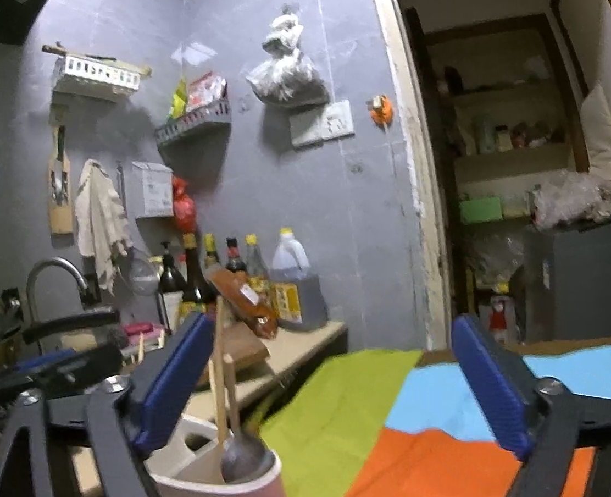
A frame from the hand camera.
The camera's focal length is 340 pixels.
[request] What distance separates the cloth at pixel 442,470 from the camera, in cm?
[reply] 25.9
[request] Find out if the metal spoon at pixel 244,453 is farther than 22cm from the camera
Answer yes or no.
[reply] no
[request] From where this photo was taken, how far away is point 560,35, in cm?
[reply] 121.8
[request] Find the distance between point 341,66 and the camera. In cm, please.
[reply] 76.8
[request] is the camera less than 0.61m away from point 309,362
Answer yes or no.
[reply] no
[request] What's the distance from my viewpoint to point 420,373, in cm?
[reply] 45.4
